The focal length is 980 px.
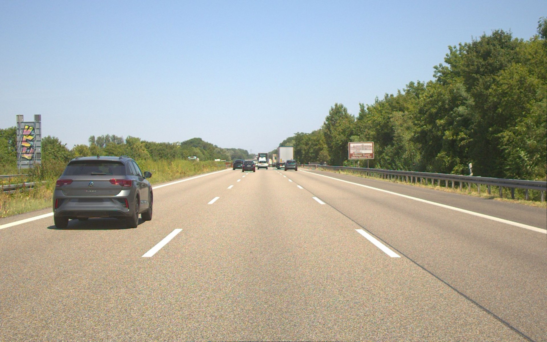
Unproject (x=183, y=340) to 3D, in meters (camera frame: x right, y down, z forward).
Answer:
(-0.74, 1.43, 8.16)

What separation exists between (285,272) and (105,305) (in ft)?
11.3

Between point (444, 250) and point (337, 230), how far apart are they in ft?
14.3

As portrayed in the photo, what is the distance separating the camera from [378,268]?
13509mm

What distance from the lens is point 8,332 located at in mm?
8470

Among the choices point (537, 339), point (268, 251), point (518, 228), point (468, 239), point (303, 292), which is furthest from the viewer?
point (518, 228)

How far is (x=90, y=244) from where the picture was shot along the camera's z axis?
16.9m

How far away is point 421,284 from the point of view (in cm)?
1171

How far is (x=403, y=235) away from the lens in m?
19.2

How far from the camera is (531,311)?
9677 millimetres

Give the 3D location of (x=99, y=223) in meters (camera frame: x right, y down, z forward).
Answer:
(-3.28, 1.05, 18.60)

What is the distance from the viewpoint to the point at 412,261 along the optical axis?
14.4 meters

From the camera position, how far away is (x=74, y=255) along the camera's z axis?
15057mm

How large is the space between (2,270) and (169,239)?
491 centimetres

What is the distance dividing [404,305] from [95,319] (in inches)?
125

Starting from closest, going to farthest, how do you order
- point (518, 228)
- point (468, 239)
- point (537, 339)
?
point (537, 339), point (468, 239), point (518, 228)

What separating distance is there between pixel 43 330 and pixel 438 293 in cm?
462

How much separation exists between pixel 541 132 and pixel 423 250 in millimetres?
32670

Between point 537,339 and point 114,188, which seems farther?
point 114,188

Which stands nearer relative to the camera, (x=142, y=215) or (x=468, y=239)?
(x=468, y=239)

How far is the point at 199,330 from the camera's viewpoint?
8612mm

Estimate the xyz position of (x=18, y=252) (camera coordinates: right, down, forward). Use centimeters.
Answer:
(-409, 135, 1575)

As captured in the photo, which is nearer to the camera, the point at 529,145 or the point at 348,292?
the point at 348,292
